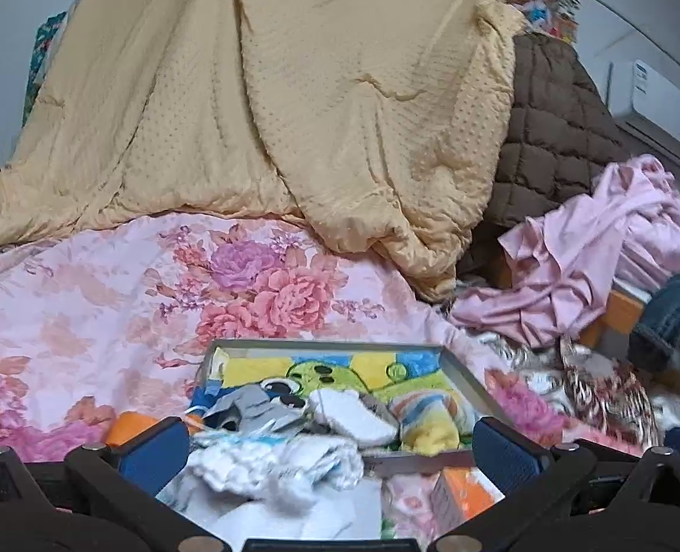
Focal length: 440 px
camera distance: the spot at pixel [249, 258] less than the spot at pixel [378, 128]? Reply YES or NO.
YES
Determine whether the spot at pixel [171, 93] is located at a distance greater than 40 cm from the camera. Reply YES or NO.
YES
I need the actual distance from the spot at pixel [317, 14] to the spot at pixel [329, 521], not the on-screen one. (in cm)
120.5 cm
I need to know which of the spot at pixel [317, 14] and the spot at pixel [329, 521] is farther from the camera.
the spot at pixel [317, 14]
Given the spot at pixel [170, 525] and the spot at pixel [438, 29], return the one farther from the camera.
the spot at pixel [438, 29]
Give me the direct distance from the spot at pixel [170, 525] to the spot at pixel [171, 93]. (in cm)
101.1 cm
What is the true 3D distance from the spot at pixel [438, 29] to the spot at pixel [249, 258], in cm?
85.9 cm
